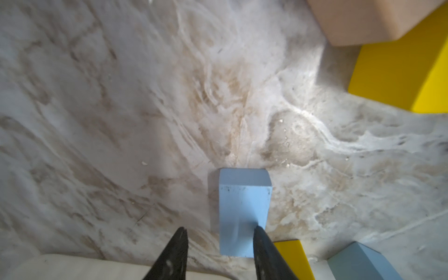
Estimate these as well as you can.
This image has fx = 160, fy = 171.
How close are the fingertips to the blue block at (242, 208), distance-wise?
~2.2 cm
